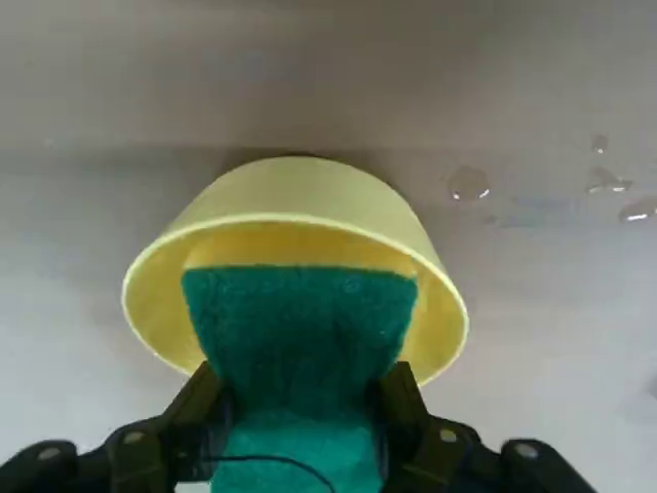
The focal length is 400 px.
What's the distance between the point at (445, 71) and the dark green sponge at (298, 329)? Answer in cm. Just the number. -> 8.5
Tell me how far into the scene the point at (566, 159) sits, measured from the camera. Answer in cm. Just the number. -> 13.4
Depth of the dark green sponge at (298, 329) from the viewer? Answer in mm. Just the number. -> 110
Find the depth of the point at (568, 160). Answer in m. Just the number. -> 0.134
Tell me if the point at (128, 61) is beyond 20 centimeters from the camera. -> No
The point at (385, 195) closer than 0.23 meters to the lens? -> Yes
